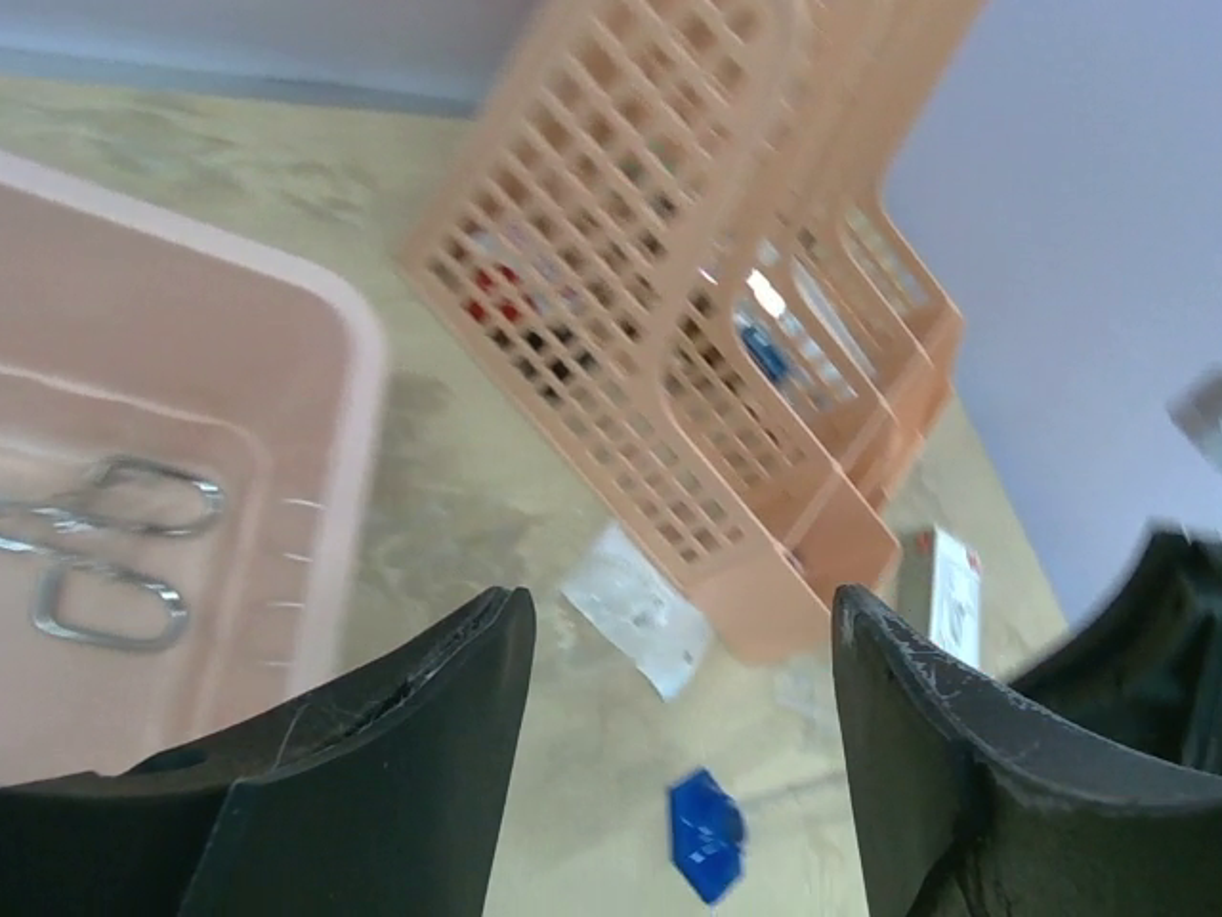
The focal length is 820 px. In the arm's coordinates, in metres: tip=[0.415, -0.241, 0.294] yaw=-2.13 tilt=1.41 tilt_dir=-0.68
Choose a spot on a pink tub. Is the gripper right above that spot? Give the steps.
Pink tub: pixel (117, 333)
Going straight down, the gripper lands at: (312, 798)
Error right in the picture ≈ -0.117 m
Error up in the picture ≈ 0.130 m
Picture right, in the arm's axes = (cos(yaw), sin(yaw)) = (cos(-2.13), sin(-2.13)) = (-0.531, -0.848)
Picture up, in the arm's axes = (-sin(yaw), cos(yaw)) = (0.848, -0.531)
Move = error right × picture right + error up × picture up = -0.117 × (-0.531, -0.848) + 0.130 × (0.848, -0.531) = (0.172, 0.030) m
Goal = tip + move = (0.415, -0.241) + (0.172, 0.030) = (0.587, -0.211) m
Length of the move = √(0.172² + 0.030²) = 0.175 m
Lined up (within 0.02 m)? 0.175 ≥ 0.02, so no
